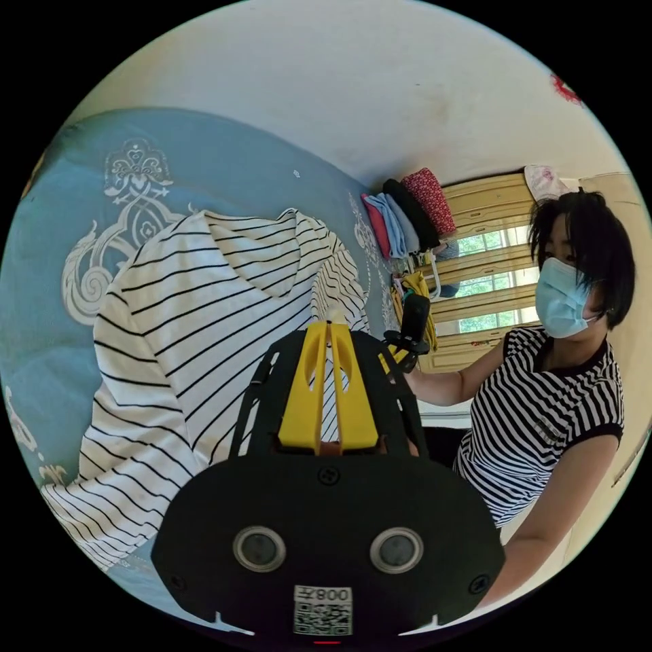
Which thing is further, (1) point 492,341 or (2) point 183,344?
(1) point 492,341

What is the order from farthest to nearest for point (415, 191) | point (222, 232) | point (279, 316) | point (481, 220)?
point (481, 220), point (415, 191), point (279, 316), point (222, 232)

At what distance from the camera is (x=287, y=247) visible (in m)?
0.397

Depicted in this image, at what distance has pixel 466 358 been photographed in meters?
2.057

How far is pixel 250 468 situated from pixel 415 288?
3.735 ft

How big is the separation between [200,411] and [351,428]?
24.2 centimetres

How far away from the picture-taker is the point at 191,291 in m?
0.222

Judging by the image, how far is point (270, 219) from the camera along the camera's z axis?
0.375 meters

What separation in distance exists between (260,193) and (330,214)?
0.324 meters

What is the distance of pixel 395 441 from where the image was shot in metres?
0.060

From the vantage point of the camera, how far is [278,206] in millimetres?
399

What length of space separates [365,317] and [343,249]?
0.838ft

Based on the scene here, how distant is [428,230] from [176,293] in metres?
1.199

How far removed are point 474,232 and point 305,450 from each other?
219.1cm

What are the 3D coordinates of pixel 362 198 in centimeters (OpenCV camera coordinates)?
(19.6, -80.7, 98.6)

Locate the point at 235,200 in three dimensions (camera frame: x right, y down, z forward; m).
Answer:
(-0.189, -0.261, 0.299)

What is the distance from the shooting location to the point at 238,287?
0.291m

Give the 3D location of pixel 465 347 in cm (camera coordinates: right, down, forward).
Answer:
(169.4, 19.7, 202.8)

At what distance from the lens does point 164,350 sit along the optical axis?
185mm

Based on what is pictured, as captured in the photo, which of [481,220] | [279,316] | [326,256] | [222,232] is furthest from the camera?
[481,220]

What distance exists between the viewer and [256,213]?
1.125 ft

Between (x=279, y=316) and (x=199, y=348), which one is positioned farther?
(x=279, y=316)

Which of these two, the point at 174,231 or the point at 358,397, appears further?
the point at 174,231
